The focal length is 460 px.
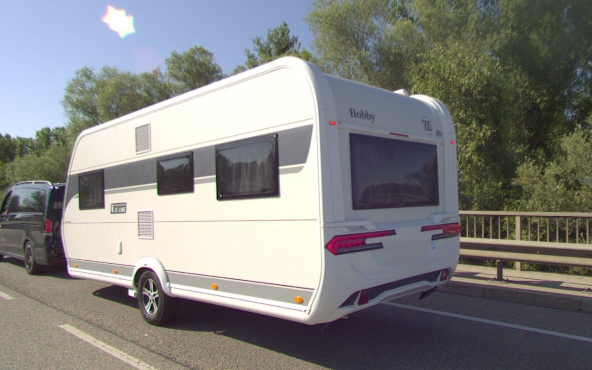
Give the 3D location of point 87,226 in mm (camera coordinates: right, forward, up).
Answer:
(-3038, 7041, -595)

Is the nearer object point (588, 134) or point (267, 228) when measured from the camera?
point (267, 228)

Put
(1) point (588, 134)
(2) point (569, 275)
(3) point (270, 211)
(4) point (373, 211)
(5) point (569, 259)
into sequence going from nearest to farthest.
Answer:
(4) point (373, 211) < (3) point (270, 211) < (5) point (569, 259) < (2) point (569, 275) < (1) point (588, 134)

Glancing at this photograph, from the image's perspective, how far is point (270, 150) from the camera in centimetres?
411

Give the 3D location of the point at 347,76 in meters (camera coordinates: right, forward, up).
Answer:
(0.38, 3.38, 0.77)

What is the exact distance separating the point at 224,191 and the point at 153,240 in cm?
154

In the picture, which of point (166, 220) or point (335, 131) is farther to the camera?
point (166, 220)

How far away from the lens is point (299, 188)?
3.81m

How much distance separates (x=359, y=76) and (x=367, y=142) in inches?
18.1

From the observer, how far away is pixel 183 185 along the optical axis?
5182 millimetres

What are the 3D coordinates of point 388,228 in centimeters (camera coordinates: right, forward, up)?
(69, 336, -31)

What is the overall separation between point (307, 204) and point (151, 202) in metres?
2.59

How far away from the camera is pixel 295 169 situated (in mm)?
3902

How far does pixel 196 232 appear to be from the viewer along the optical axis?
483 cm

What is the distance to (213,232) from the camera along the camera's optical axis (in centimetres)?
463

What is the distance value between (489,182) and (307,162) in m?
2.05

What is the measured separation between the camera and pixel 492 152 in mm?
4721

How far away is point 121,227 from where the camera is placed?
6.15m

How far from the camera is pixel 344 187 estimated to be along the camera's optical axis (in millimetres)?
3423

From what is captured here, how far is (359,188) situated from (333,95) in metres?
0.71

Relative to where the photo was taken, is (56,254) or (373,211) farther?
(56,254)

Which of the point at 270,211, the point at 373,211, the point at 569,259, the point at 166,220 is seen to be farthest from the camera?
the point at 569,259

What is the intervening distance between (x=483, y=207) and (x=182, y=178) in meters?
3.21
